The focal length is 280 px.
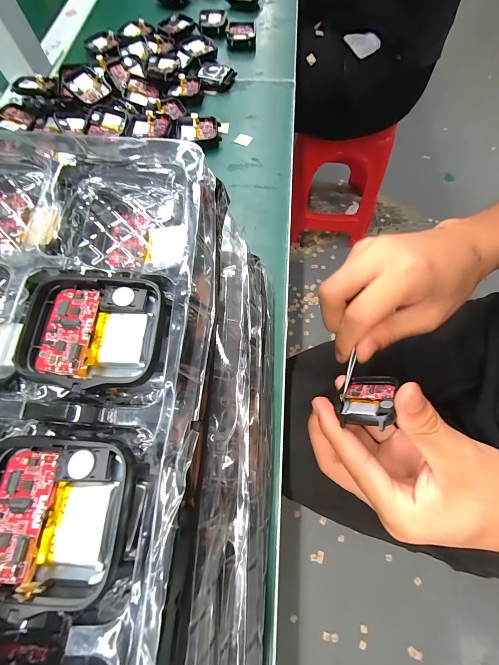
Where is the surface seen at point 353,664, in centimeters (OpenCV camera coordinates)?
(24.5, 78.4, 66.3)

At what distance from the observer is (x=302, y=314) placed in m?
1.026

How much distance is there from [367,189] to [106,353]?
113.1 centimetres

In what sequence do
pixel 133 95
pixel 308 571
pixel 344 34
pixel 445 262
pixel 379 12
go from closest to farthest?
1. pixel 445 262
2. pixel 133 95
3. pixel 379 12
4. pixel 344 34
5. pixel 308 571

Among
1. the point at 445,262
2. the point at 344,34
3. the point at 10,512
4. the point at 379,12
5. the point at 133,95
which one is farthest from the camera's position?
the point at 344,34

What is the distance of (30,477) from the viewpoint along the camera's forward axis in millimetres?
80

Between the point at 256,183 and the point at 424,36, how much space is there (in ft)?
2.234

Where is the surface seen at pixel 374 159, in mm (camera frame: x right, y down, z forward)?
(395, -548, 890)

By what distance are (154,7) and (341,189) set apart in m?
1.123

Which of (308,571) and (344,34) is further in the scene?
(308,571)

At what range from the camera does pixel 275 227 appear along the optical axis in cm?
25.7

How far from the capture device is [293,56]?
35.8cm

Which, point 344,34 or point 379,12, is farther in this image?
point 344,34

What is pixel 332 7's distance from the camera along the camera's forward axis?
0.608m

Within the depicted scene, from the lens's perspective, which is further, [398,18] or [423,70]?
[423,70]

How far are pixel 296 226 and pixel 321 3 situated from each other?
57.9 cm

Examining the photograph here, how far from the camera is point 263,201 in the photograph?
10.48 inches

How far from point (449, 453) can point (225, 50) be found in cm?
49.2

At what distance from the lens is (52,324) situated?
0.312 ft

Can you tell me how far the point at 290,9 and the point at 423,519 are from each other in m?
0.621

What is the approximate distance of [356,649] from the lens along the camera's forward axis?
672mm

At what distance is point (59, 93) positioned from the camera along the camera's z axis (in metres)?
0.319

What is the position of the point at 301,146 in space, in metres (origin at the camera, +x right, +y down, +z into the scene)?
(0.146, -0.525, 0.792)
